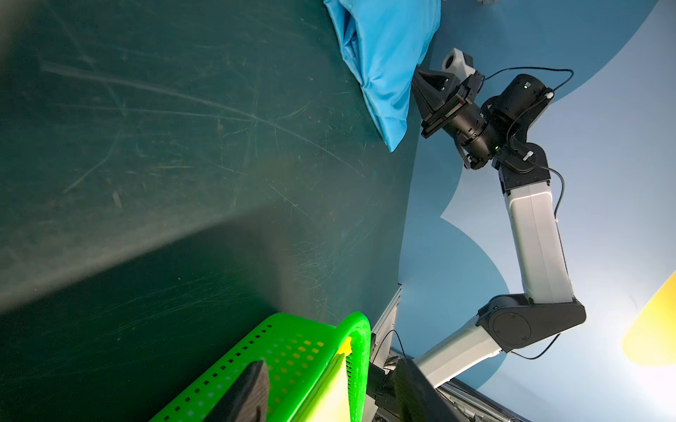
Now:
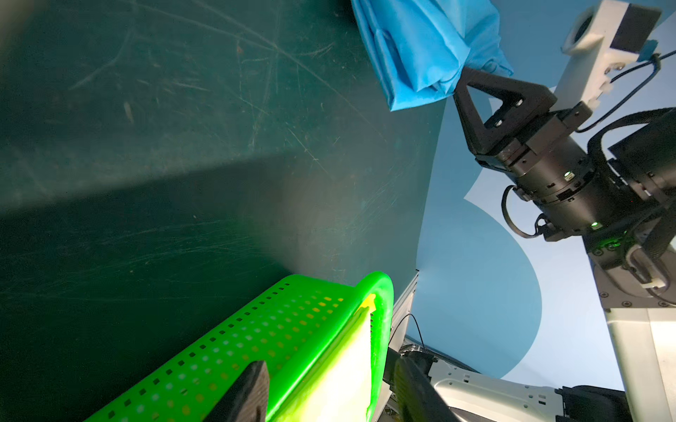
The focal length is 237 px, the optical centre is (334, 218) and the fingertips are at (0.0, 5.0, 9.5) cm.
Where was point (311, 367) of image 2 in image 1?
[291, 420]
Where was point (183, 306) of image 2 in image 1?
[169, 360]
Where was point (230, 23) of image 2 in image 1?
[211, 106]
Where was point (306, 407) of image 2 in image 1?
out of view
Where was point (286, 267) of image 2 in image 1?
[270, 306]
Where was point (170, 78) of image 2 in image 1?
[156, 163]
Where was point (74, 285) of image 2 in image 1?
[64, 361]
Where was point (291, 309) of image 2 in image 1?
[273, 355]
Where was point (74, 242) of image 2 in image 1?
[64, 323]
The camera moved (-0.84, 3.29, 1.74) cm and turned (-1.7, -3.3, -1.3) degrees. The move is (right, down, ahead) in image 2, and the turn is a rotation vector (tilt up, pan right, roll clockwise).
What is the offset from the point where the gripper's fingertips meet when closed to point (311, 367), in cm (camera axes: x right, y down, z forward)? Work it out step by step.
In image 1: (291, 420)
Lens distortion: small, but non-square pixels can throw off triangulation
Depth ≈ 13.8 cm
Right of the camera ≈ -1.3 cm
Down from the camera ≈ 8.1 cm
From the fingertips = (right, down, depth) − fingertips = (-1.3, 8.1, 13.8) − (0.0, 5.0, 9.5) = (-1.3, 3.1, 4.3) cm
Would closing now pinch that exact spot? no
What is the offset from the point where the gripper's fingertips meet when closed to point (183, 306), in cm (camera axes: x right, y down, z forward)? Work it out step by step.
In image 1: (169, 360)
Lens distortion: small
Without the rotation = (169, 360) rotated by (1.7, 3.3, 1.3) degrees = (188, 342)
Disparity in y = 342 − 306 = 36 px
Pixels from centre = 342 − 218 = 124 px
Depth = (focal length × move down − pixels from centre × move ahead) / disparity = (237 × 3.29 − 124 × 1.74) / 36 = (779.73 − 215.76) / 36 = 563.97 / 36 = 15.7 cm
Right of the camera ≈ -10.0 cm
Down from the camera ≈ 5.4 cm
From the fingertips = (right, down, depth) − fingertips = (-10.0, 5.4, 15.7) − (0.0, 5.0, 9.5) = (-10.0, 0.4, 6.2) cm
Would closing now pinch that exact spot? no
